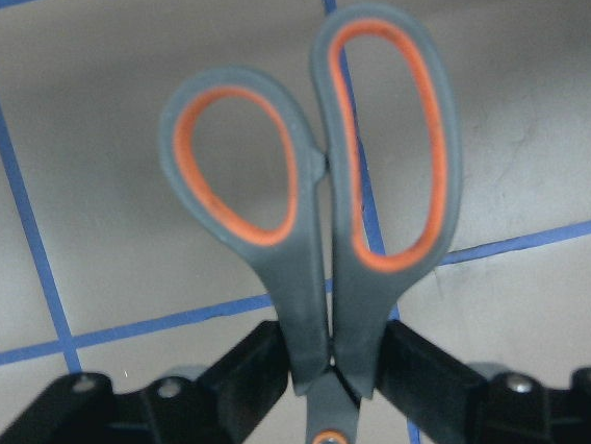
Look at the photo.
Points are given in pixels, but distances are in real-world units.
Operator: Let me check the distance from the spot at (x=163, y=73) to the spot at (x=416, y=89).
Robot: Roughly 180 mm
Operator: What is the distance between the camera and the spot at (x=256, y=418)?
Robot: Roughly 115 mm
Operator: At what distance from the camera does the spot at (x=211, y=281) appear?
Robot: Roughly 351 mm
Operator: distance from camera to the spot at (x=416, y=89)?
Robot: Roughly 345 mm
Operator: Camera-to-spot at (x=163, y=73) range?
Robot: Roughly 338 mm
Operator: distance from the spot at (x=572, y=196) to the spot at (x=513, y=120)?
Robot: Roughly 72 mm
